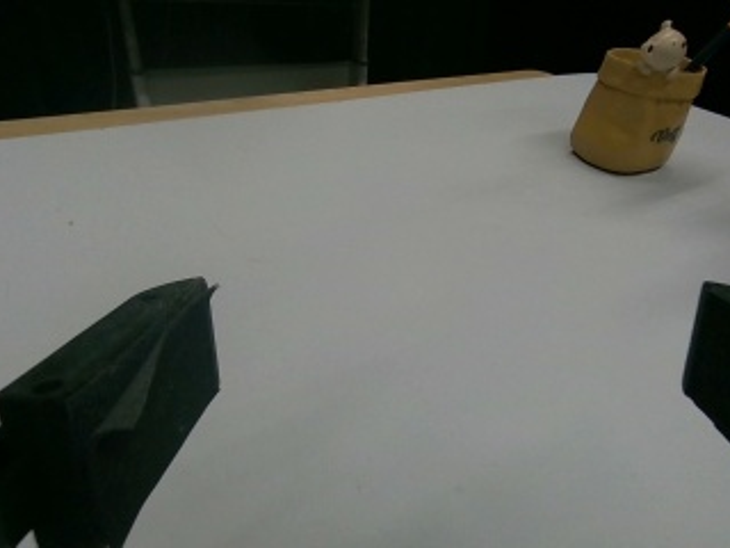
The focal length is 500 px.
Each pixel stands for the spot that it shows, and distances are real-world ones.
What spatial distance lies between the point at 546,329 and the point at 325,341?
0.337 feet

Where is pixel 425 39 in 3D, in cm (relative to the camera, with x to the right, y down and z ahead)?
(22.6, -86.5, 181.8)

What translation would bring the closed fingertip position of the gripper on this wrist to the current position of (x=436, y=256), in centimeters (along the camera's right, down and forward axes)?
(2.2, -1.7, 15.9)

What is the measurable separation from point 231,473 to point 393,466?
5.3 centimetres

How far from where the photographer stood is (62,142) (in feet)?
1.185

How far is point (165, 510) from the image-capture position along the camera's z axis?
0.152 m

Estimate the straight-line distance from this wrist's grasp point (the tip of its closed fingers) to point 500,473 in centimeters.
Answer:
8.6

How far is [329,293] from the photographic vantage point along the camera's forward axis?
241mm

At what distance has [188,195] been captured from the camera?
1.024 feet

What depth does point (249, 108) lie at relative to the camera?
1.639ft

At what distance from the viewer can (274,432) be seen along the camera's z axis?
176 millimetres

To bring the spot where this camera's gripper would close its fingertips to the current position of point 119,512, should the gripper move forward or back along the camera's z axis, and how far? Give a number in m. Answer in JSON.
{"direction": "back", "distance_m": 0.047}

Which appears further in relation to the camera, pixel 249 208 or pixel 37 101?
pixel 37 101

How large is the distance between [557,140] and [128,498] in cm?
44.6

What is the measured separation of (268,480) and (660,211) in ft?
1.021

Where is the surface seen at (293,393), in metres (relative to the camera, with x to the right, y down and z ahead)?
(-0.027, 0.045, 0.190)

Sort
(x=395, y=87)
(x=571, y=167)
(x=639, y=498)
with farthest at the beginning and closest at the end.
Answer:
(x=395, y=87) > (x=571, y=167) > (x=639, y=498)

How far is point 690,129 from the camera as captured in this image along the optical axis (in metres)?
0.483

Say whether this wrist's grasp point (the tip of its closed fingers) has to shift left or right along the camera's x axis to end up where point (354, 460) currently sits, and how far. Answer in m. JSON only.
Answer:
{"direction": "left", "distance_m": 0.022}

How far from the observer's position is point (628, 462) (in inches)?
6.73

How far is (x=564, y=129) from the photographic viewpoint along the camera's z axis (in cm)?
46.3

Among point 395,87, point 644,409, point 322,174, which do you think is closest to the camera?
point 644,409

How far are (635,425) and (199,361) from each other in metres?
0.171

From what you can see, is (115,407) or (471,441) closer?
(115,407)

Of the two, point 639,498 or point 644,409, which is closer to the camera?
point 639,498

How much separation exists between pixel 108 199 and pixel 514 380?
9.83 inches

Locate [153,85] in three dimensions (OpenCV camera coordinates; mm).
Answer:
(-673, -604, 1638)
